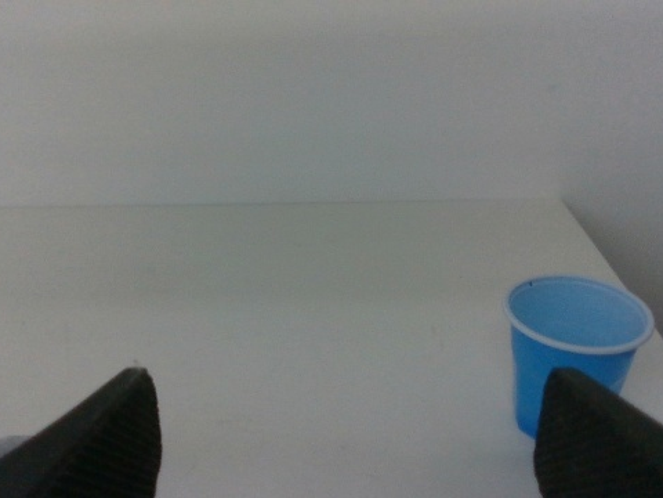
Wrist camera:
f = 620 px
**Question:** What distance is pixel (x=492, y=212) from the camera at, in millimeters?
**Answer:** I'd estimate 632 mm.

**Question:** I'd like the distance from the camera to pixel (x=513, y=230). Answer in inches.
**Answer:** 23.5 in.

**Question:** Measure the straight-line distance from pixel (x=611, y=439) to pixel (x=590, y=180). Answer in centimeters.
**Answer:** It's about 59.5 cm.

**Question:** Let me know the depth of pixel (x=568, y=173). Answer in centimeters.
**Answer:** 63.6 cm from the camera.

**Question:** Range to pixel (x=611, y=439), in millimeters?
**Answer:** 94 mm from the camera.

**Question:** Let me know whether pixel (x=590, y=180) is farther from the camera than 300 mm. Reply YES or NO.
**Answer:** YES

